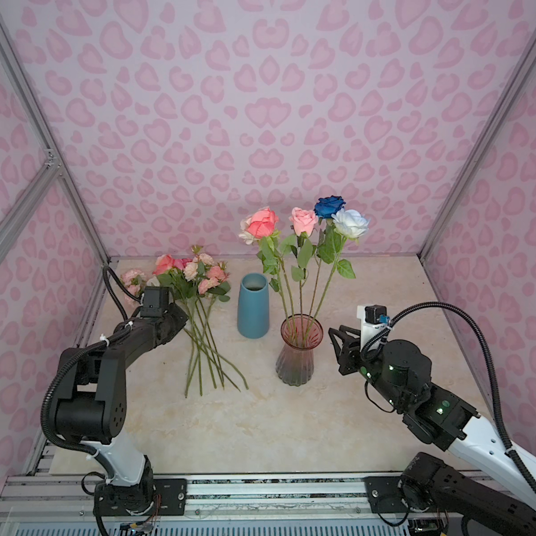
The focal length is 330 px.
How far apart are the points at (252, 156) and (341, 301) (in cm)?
53.6
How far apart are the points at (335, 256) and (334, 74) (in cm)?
47.4
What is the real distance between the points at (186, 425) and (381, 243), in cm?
90.6
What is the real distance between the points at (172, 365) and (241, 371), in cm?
20.0
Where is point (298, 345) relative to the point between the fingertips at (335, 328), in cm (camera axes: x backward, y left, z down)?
-1.4, 7.9, 3.9
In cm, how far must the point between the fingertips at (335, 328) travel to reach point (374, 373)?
14.6
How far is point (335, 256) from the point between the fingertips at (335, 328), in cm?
16.0
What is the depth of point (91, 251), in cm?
119.5
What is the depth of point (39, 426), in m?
0.902
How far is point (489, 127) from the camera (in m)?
0.886
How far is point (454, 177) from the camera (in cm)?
103.0
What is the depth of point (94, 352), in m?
0.524
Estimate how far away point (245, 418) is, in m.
0.869
